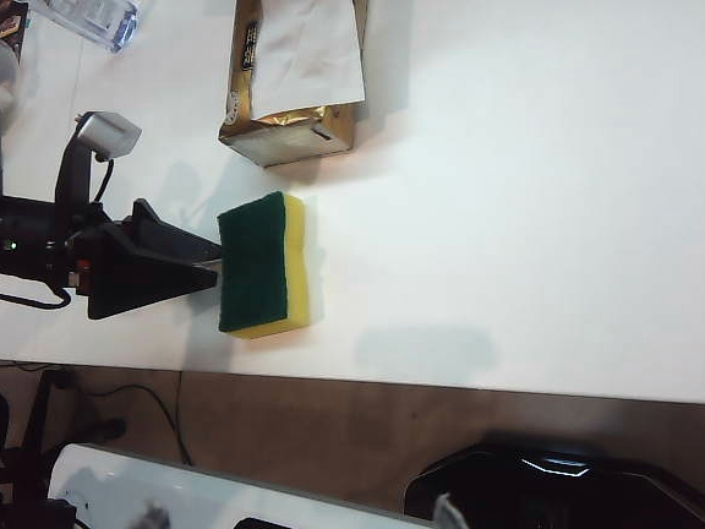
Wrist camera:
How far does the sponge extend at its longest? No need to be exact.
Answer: approx. 11 cm
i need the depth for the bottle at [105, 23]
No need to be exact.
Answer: approx. 64 cm
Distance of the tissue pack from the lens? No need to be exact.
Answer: approx. 41 cm
